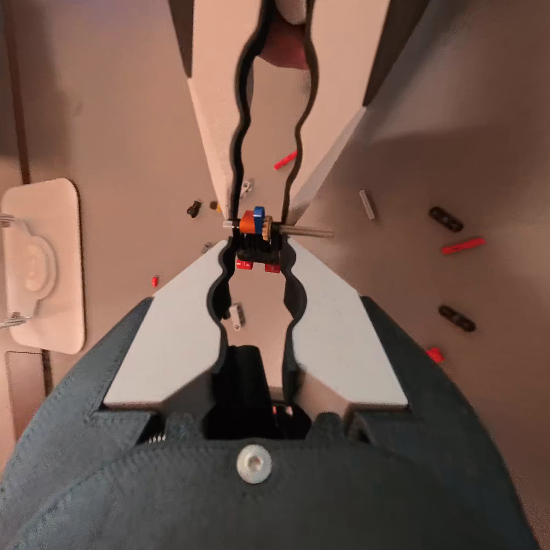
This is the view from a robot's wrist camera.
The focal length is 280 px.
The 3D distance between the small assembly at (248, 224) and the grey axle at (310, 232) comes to 1.2 in.
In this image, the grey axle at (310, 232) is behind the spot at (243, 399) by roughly 2.1 in.
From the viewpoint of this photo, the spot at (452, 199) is 7.9 in away.
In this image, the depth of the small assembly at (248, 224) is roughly 5.3 in.
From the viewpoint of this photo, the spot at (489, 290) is 7.8 in away.
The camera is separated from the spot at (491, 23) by 7.3 in.
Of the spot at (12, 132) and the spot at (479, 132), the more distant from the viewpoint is the spot at (12, 132).
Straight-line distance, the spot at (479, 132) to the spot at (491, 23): 2.6 in.
